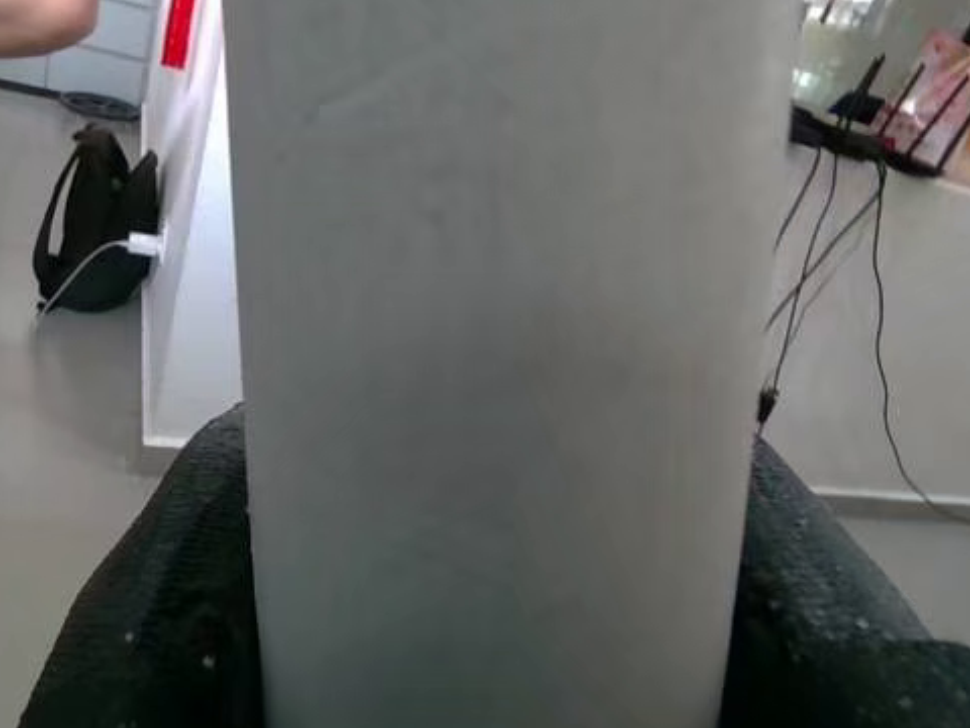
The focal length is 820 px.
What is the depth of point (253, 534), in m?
0.060
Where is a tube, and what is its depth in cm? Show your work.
Position in the image: (488, 332)
Endpoints: (241, 331), (758, 331)
Apparent size = 758 - 241 = 517 px
Physical size ≈ 3.6 cm
Depth = focal length · physical size / apparent size = 820 · 3.6 / 517 = 5.7 cm
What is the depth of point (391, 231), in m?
0.053
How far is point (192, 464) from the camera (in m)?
0.076
